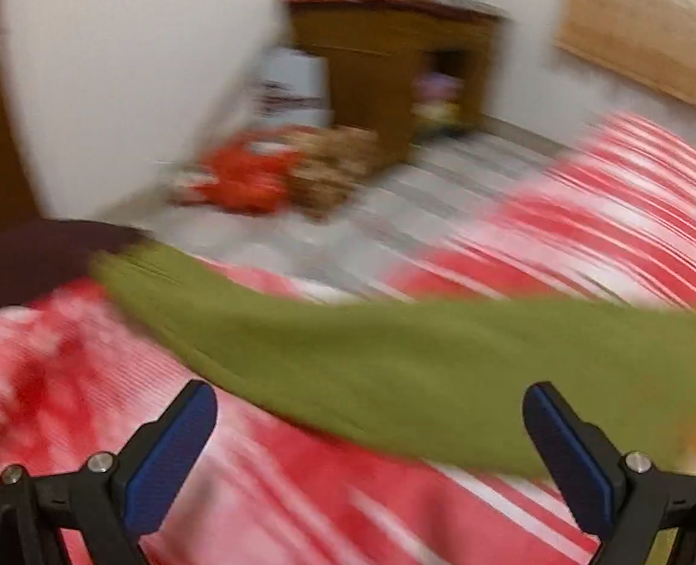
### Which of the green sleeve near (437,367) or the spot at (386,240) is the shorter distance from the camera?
the green sleeve near (437,367)

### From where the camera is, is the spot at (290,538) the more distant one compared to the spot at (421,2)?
no

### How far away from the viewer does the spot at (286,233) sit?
1.313 m

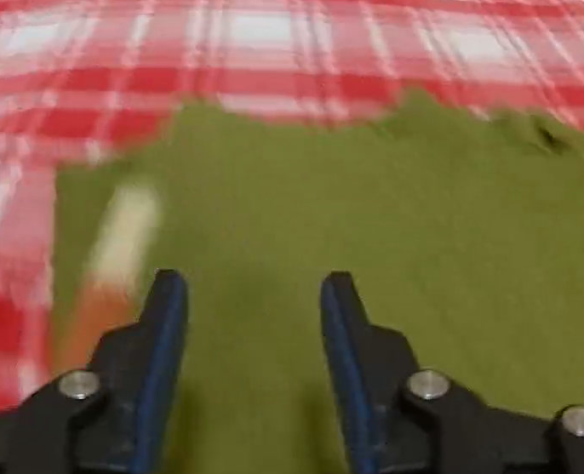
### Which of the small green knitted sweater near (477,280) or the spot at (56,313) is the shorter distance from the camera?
the spot at (56,313)

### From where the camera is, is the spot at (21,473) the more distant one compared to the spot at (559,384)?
no

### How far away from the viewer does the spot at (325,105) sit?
0.283 m

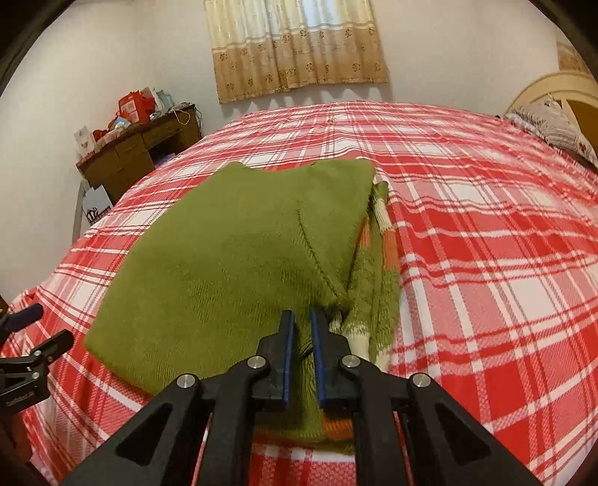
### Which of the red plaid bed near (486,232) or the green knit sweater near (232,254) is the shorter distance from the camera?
the green knit sweater

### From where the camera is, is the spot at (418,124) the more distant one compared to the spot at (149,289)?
yes

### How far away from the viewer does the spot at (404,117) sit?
0.575 m

